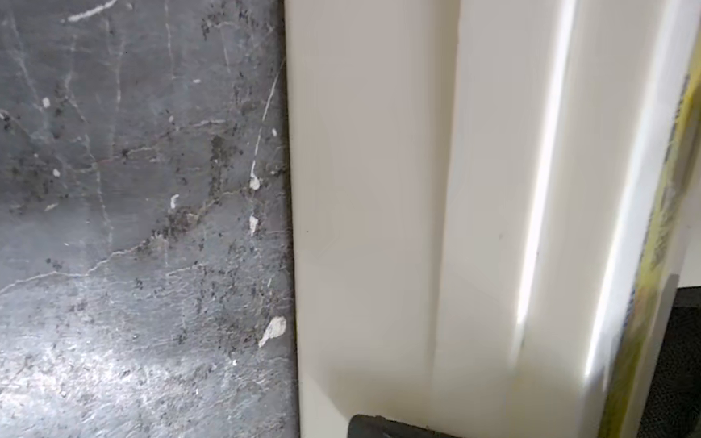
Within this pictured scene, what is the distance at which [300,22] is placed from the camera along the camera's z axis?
0.499 feet

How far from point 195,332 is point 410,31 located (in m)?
0.09

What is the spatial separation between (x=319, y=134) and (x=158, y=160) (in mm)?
46

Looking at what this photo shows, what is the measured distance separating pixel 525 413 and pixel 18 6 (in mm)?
142

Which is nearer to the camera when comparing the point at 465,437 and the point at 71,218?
the point at 71,218

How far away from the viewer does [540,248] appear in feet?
0.42

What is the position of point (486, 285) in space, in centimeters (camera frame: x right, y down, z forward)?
(3.0, 1.5, 13.4)

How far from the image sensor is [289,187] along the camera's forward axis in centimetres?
17.4

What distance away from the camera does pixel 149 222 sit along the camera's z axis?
136 millimetres

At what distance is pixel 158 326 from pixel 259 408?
0.187 ft

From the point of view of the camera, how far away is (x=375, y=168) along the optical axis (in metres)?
0.15

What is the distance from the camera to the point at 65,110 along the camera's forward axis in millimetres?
115

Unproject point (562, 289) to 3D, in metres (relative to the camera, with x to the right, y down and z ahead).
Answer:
(0.044, 0.015, 0.127)

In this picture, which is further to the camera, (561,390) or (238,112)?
(238,112)

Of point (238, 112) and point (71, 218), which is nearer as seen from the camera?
point (71, 218)

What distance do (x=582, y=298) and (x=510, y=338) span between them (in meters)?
0.02

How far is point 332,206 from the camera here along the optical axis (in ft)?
0.52

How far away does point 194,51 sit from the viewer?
0.453 ft

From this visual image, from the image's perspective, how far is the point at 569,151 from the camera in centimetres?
12.0

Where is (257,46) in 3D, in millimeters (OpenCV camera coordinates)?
(-27, -44, 154)
